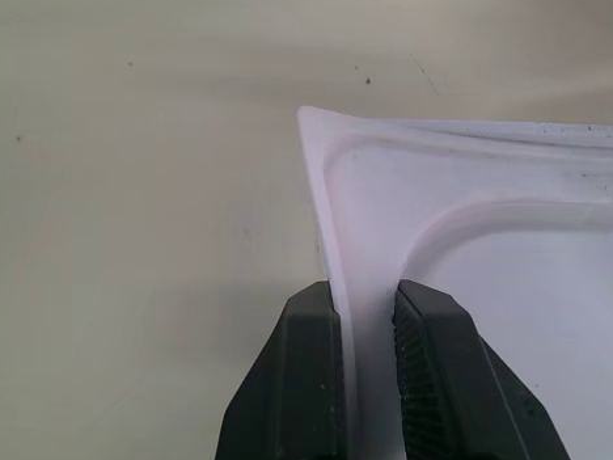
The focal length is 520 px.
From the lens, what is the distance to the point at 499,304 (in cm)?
10.6

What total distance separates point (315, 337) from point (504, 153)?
7.0cm

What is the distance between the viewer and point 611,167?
0.382 ft

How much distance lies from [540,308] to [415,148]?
43 millimetres

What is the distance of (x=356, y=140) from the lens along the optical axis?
11.2 cm

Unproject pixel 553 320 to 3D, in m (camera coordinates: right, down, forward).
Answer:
(0.051, 0.019, 0.105)

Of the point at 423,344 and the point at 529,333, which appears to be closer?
the point at 423,344

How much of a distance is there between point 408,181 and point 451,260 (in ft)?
0.062

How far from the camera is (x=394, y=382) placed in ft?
0.280

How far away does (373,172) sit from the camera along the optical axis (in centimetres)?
10.9

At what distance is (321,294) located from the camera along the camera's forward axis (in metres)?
0.081

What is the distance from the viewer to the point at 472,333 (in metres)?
0.072

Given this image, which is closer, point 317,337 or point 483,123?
point 317,337

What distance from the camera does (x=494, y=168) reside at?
114 millimetres

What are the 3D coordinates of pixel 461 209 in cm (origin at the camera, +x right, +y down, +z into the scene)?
(3.2, -0.4, 10.8)

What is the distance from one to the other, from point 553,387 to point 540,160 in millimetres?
50

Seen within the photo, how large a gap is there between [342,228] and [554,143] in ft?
0.187

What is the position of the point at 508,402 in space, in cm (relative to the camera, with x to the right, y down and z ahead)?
(2.5, 2.2, 6.3)

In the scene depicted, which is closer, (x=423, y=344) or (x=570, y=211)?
(x=423, y=344)

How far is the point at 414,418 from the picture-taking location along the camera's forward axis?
7.3 cm

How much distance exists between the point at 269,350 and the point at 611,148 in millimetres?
96
